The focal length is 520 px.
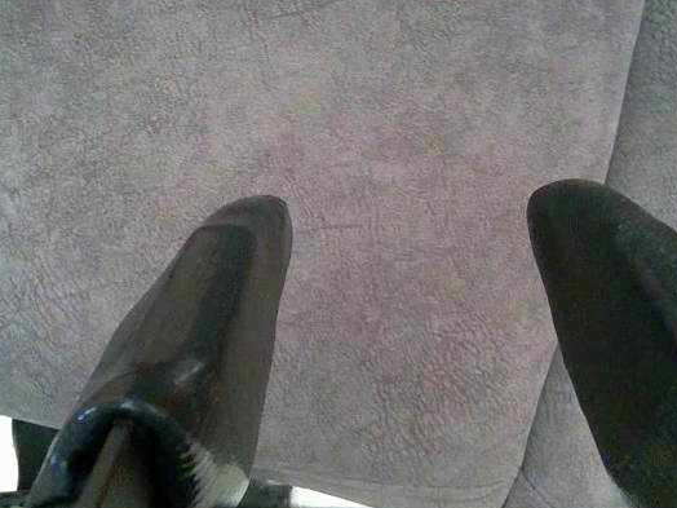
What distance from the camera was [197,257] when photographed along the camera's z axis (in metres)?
0.07

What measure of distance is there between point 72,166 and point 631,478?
216mm

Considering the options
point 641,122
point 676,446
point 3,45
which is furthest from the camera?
point 641,122

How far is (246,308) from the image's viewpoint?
6.8 centimetres

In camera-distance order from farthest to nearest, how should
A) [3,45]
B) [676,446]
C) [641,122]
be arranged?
[641,122] > [3,45] > [676,446]

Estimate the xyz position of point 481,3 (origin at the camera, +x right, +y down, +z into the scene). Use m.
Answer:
(0.064, -0.113, 0.229)

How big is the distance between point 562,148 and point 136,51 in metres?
0.19

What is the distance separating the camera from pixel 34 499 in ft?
0.18

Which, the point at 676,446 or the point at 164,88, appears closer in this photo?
the point at 676,446

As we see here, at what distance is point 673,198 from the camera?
240mm

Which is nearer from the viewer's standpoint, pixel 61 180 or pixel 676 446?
pixel 676 446

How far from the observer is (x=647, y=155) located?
0.797 ft

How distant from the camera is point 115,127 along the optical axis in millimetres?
213

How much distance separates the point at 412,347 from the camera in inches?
9.19

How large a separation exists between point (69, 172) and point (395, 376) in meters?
0.16

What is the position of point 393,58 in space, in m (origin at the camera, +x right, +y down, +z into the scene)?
(0.024, -0.085, 0.222)

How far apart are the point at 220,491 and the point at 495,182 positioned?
7.59 inches

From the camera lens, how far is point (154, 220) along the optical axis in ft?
0.71

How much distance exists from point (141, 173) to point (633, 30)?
0.787 ft

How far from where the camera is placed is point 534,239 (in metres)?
0.10

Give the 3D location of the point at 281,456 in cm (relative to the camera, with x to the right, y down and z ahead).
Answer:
(-2.7, 9.6, 25.4)

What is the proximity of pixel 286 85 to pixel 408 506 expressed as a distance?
21.5cm
